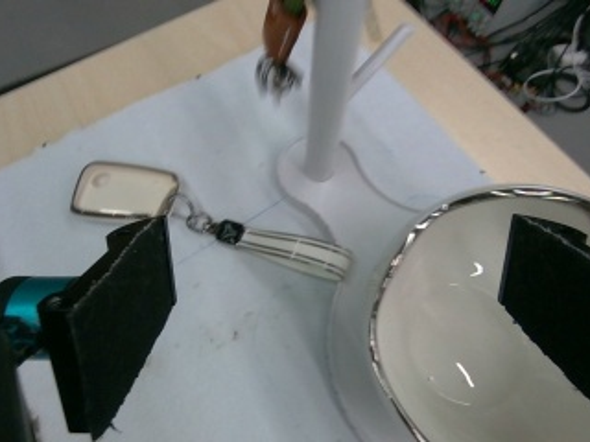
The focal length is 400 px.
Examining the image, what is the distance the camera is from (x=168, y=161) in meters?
0.294

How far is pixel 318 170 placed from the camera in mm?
262

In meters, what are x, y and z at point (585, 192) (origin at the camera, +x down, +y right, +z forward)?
(-0.022, 0.228, 0.312)

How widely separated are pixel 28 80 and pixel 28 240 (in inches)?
41.73

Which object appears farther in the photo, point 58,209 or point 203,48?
point 203,48

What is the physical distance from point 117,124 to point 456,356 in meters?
0.285

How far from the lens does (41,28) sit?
1170 mm

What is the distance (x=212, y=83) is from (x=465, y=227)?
228mm

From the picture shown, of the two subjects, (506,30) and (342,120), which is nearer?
(342,120)

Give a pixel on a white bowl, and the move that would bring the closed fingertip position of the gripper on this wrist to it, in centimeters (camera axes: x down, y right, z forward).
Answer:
[458,332], offset (5.9, 8.7, 12.2)

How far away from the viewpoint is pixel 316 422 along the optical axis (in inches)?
9.01

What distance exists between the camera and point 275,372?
9.40 inches

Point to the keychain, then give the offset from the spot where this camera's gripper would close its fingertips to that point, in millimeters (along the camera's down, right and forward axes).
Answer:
(209, 218), offset (-8, -67, 162)

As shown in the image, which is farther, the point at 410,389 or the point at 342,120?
the point at 342,120

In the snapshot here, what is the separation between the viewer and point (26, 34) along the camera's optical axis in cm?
116.0

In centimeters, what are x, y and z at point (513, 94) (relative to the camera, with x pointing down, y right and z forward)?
(-35.9, 62.0, 113.1)

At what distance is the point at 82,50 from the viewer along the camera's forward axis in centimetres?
114.0

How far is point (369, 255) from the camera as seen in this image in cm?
25.4

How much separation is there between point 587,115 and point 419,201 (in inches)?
45.71

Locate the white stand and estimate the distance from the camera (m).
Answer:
(325,111), 0.212 m
